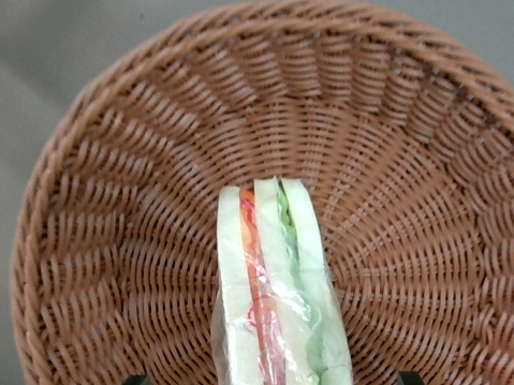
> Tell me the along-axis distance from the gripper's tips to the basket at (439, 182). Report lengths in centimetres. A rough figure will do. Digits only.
9
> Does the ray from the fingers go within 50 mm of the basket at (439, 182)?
no
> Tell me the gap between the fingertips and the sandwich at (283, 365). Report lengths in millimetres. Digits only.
6
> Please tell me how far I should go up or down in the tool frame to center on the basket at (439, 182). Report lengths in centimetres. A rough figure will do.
up 6
